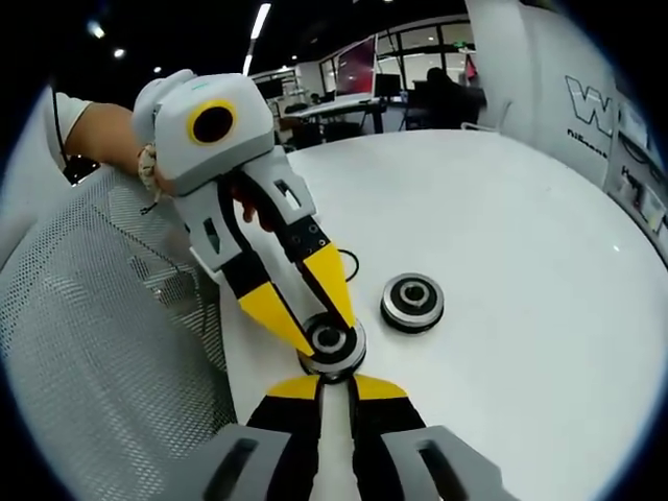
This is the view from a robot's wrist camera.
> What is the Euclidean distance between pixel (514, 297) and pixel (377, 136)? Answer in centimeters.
The distance is about 56.5 cm.
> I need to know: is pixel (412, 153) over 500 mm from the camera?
No.
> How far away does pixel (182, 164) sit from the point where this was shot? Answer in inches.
The camera is 3.5 in from pixel (182, 164).
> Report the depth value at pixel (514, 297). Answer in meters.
Roughly 0.140 m from the viewpoint.
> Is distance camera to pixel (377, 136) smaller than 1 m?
Yes.
